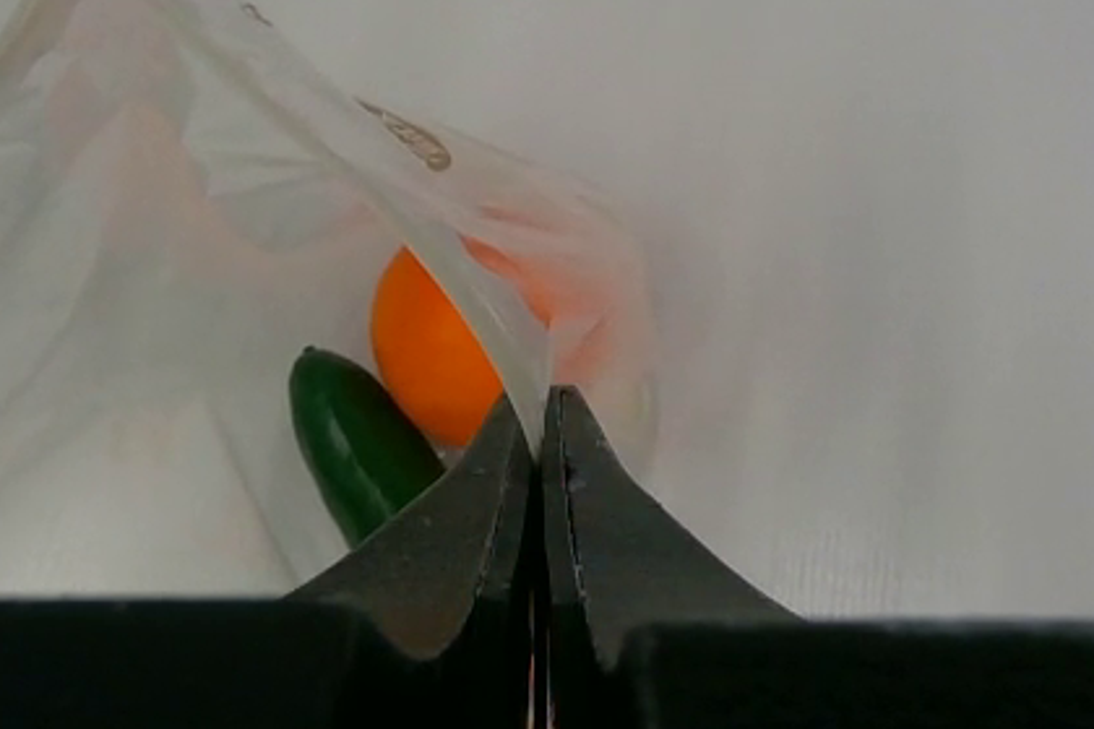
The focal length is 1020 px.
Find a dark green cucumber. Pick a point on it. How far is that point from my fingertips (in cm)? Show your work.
Where the fingertips would meet: at (539, 405), depth ≈ 14.9 cm
Dark green cucumber: at (371, 459), depth ≈ 30.8 cm
Ahead = object depth - fingertip depth = 30.8 - 14.9 = 15.9 cm
Right of the fingertips ≈ -5.5 cm
Down from the fingertips ≈ 3.8 cm
Total distance = √(ahead² + right² + down²) = √(15.9² + (-5.5)² + 3.8²) = 17.2 cm
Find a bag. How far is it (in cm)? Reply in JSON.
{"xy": [11, 360], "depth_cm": 36.7}
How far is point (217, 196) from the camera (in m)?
0.375
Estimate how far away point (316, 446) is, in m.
0.314
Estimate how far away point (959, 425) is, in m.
0.354
